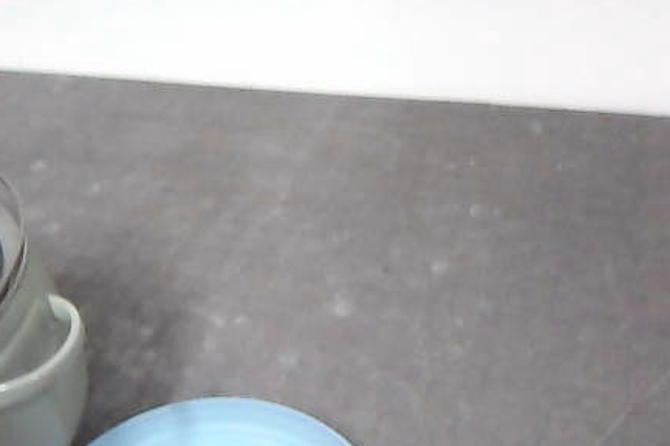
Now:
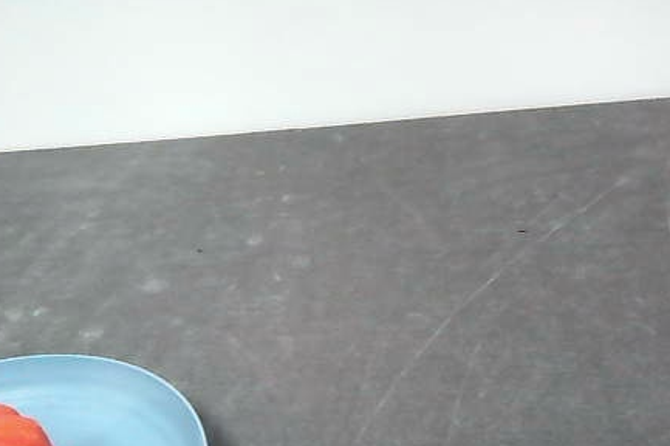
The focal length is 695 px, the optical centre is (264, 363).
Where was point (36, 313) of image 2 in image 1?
[237, 322]
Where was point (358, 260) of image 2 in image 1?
[541, 317]
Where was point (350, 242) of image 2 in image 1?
[535, 289]
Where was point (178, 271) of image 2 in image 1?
[366, 294]
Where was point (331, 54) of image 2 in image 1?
[547, 34]
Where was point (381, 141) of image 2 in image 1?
[581, 141]
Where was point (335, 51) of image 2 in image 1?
[552, 31]
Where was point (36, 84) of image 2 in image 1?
[235, 22]
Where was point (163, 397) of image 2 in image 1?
out of view
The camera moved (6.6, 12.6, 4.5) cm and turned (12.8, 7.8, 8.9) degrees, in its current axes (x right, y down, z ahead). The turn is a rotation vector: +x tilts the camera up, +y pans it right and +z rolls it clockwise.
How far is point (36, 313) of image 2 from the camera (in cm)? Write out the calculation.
Same point in image 1: (237, 322)
Lens distortion: small
Without the rotation = (237, 322) rotated by (-12.8, -7.8, -8.9) degrees = (146, 491)
Shift in y = 491 - 313 = 178 px
Pixels from centre = 491 - 363 = 128 px
Depth = (focal length * move down - pixels from centre * move ahead) / shift = (695 * 12.6 - 128 * 4.5) / 178 = (8757 - 576) / 178 = 8181 / 178 = 46.0 cm
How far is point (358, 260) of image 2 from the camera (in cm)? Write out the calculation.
Same point in image 1: (541, 317)
Lens distortion: small
Without the rotation = (541, 317) rotated by (-12.8, -7.8, -8.9) degrees = (439, 438)
Shift in y = 438 - 260 = 178 px
Pixels from centre = 438 - 363 = 75 px
Depth = (focal length * move down - pixels from centre * move ahead) / shift = (695 * 12.6 - 75 * 4.5) / 178 = (8757 - 337.5) / 178 = 8419.5 / 178 = 47.3 cm
